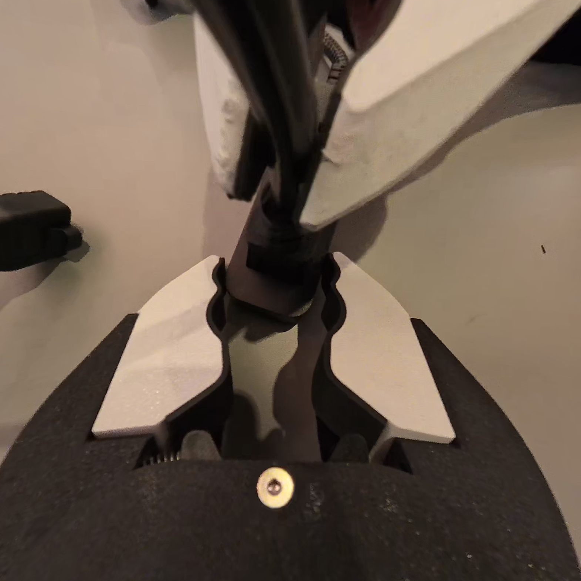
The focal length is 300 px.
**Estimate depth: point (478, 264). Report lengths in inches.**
roughly 6.1 inches

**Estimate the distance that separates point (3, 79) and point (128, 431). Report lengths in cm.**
roughly 22.1 centimetres

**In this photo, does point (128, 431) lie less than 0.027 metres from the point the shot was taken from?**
no

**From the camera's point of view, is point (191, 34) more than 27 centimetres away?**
no

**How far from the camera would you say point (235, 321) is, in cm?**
roughly 14.0 centimetres

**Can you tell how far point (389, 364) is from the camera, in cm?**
roughly 7.9 centimetres

